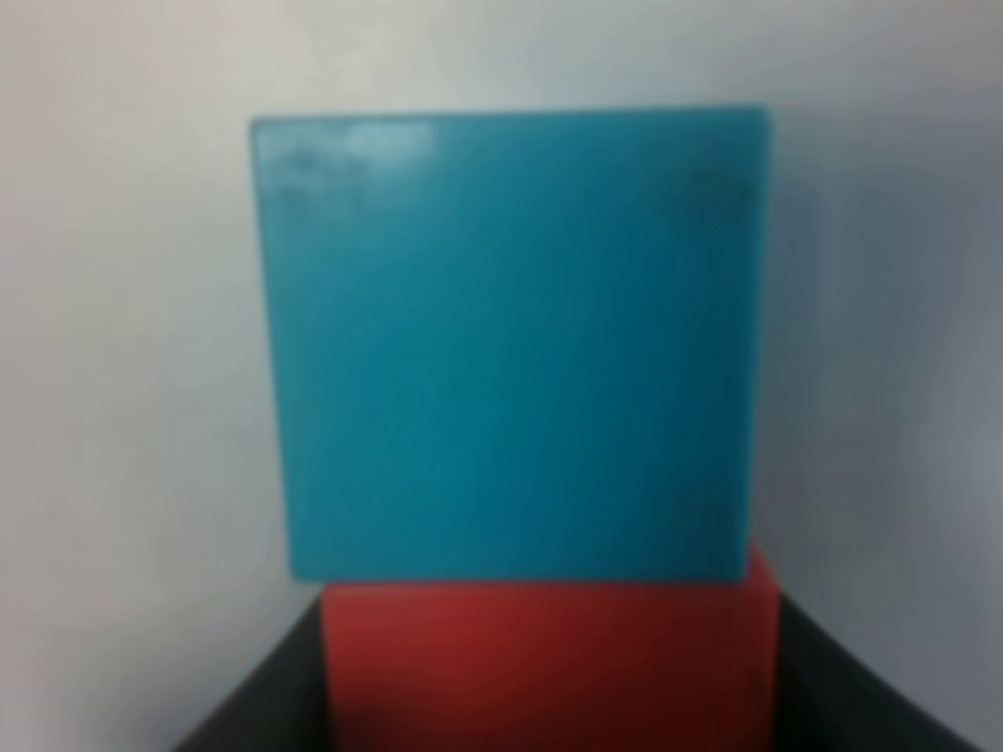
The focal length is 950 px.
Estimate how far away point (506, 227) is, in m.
0.088
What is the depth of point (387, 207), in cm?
8.8
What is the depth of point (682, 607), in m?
0.099
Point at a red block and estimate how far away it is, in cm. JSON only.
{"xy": [590, 666], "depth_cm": 10.1}
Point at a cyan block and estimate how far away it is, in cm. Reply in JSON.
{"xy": [513, 306], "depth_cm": 9.0}
